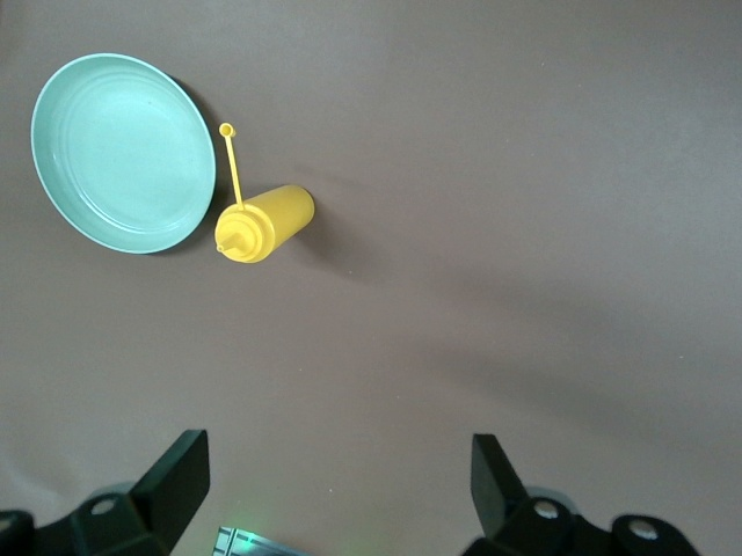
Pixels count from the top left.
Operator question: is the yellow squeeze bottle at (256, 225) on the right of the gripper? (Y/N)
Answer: N
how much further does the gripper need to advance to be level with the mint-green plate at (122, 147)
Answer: Close to 32.6 centimetres.
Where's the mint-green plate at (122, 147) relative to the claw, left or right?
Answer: Left, as far as I can tell.
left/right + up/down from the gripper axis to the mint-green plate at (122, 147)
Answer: Shift 25.0 centimetres to the left and 16.3 centimetres up.
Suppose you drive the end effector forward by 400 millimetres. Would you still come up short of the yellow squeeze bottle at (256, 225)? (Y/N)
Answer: N
